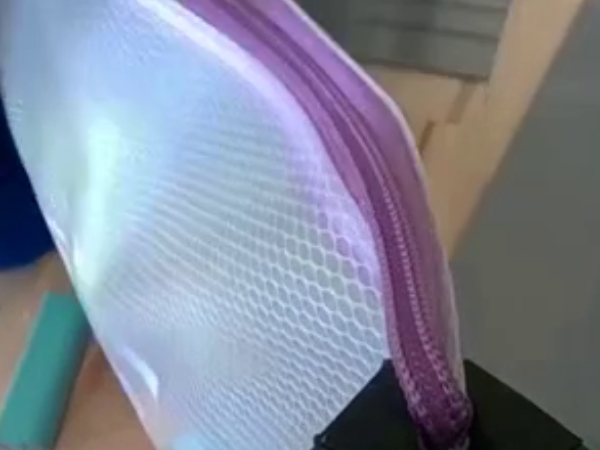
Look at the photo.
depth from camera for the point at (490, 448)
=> About 7.1 cm.
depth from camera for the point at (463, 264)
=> About 33.2 cm.
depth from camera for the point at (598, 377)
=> About 28.4 cm.
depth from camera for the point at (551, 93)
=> About 40.7 cm.
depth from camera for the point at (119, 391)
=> About 30.8 cm.
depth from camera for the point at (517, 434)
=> About 7.3 cm.
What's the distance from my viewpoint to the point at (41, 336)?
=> About 30.9 cm.
